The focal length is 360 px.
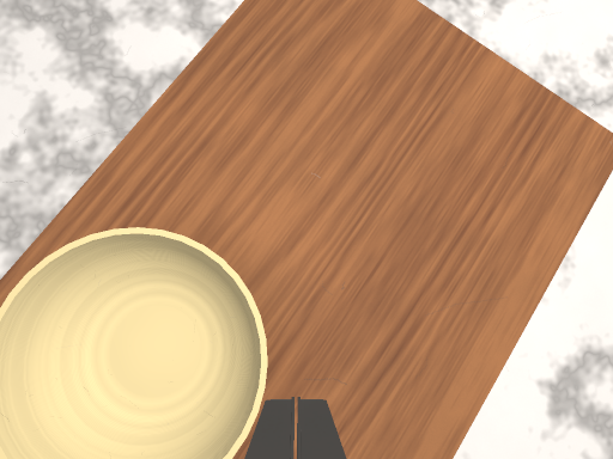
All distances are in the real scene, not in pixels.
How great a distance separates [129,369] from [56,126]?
15.4 centimetres

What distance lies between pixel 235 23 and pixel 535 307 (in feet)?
0.880

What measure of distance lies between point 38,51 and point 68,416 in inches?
8.58

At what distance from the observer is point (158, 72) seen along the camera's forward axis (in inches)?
9.19

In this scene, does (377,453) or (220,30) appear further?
(220,30)

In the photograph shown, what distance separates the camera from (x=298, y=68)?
9.48 inches

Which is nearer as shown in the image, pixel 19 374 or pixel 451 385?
pixel 19 374

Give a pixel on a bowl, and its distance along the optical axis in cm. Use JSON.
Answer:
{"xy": [129, 353], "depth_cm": 20.1}

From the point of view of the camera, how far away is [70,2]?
23.6 centimetres

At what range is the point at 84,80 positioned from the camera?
0.750 ft

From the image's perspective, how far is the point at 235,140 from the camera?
0.753 ft

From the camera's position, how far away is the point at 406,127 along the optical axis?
0.788 feet

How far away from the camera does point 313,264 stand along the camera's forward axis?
0.725ft

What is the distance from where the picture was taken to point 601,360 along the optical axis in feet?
0.741

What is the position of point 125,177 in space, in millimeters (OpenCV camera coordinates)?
(-110, -32, 221)

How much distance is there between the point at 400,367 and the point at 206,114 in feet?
0.646

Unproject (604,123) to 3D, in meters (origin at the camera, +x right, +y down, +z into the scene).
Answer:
(0.207, -0.074, 0.252)

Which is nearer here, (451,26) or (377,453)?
(377,453)
